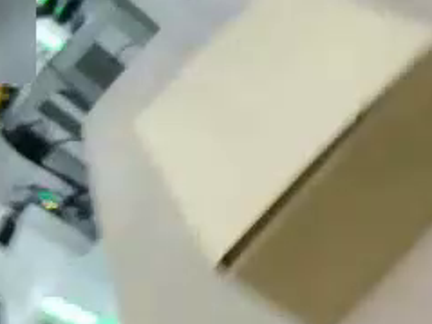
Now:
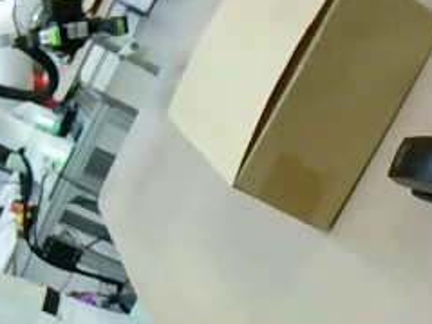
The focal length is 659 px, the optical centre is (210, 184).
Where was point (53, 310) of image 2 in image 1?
[6, 240]
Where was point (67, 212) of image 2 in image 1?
[48, 102]
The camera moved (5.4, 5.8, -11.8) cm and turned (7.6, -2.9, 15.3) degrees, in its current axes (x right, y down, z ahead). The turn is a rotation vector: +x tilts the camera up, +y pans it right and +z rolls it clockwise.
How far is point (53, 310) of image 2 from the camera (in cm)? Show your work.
In image 1: (6, 240)
Lens distortion: too large to triangulate
Depth by eye ≈ 95.3 cm
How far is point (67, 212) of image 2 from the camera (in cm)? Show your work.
In image 1: (48, 102)
Lens distortion: too large to triangulate
Depth by eye ≈ 253.9 cm
